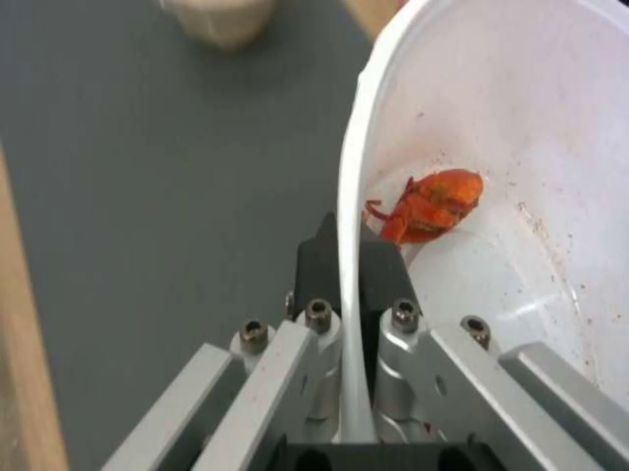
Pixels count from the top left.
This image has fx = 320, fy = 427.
Taking depth into account, what's the distance between point column 258, row 95 and point column 432, row 198? In cm, please.
23.5 centimetres
Work out which of point column 552, row 101 and point column 84, row 38 is closer to the camera.
Point column 552, row 101
Work out how far point column 57, row 114 is from point column 552, row 101. In cm, please.
39.3 centimetres
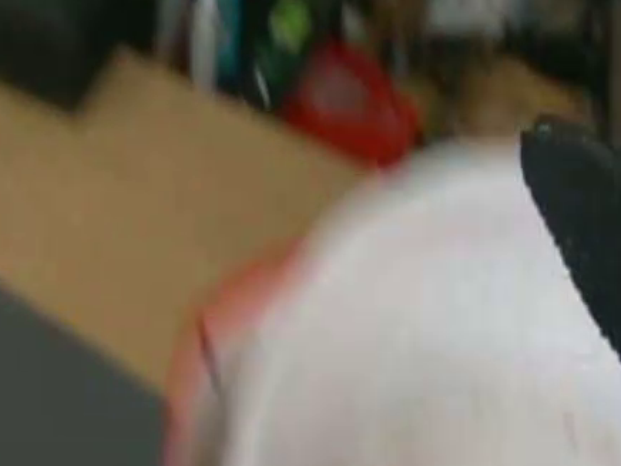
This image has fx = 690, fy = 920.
Taking depth into account, what's the distance between point column 506, row 241 and point column 191, row 218? In cm, please.
40.5 centimetres
Work out which of point column 574, row 74 and point column 191, row 218 is closer to the camera.
Point column 191, row 218
Work out how far point column 123, row 120 is from point column 372, row 298. In cm, please.
49.2 centimetres
